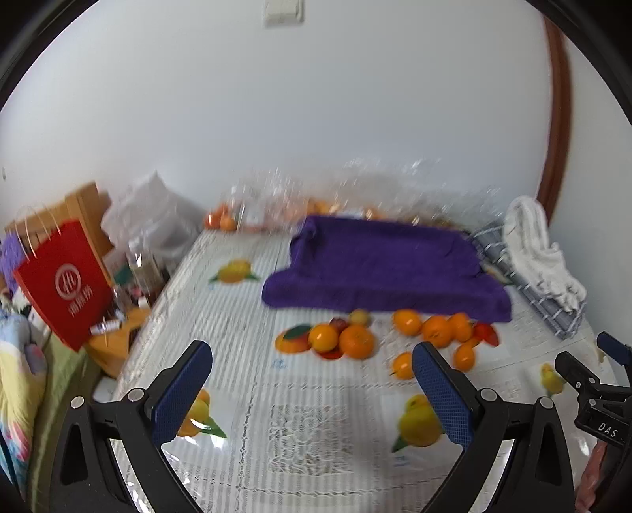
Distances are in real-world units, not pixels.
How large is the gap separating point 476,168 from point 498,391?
54.4 cm

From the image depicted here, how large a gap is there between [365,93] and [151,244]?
1.941 feet

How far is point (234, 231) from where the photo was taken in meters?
0.486

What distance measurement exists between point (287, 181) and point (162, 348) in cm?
39.0

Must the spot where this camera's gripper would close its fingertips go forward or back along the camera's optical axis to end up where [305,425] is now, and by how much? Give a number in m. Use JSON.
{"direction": "forward", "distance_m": 0.073}

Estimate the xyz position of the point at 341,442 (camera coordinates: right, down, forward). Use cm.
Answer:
(2.8, 15.9, 18.9)

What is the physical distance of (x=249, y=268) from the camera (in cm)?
39.7

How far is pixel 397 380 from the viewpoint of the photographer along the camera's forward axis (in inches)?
9.58

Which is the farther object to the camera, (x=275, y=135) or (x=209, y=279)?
(x=275, y=135)

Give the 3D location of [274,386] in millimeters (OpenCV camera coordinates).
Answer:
(-41, 120, 239)

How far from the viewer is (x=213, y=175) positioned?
1.801 feet

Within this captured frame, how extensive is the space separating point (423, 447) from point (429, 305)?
195 mm

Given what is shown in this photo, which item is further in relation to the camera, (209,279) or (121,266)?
(121,266)

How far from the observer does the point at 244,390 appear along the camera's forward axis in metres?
0.231

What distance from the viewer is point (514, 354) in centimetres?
25.0

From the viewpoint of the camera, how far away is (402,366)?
0.235 metres

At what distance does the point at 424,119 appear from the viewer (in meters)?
0.433

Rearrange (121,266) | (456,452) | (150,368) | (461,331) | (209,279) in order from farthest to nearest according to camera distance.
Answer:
(121,266) → (209,279) → (461,331) → (150,368) → (456,452)

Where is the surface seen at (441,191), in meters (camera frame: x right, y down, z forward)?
(0.287, -0.184, 0.461)

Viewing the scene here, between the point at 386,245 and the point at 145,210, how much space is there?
52.4 centimetres

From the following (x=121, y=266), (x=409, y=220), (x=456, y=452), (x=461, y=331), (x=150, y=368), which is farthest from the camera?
(x=121, y=266)

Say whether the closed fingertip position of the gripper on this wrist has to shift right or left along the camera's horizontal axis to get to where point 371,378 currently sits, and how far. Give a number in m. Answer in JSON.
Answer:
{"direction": "right", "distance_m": 0.066}

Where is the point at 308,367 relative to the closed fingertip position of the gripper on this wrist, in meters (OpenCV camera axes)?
(-0.004, 0.070, 0.128)

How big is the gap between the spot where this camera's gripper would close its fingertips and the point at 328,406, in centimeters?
13.6

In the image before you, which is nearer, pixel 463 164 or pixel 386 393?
pixel 386 393

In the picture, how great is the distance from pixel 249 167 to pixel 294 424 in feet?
1.775

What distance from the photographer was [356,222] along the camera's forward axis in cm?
46.7
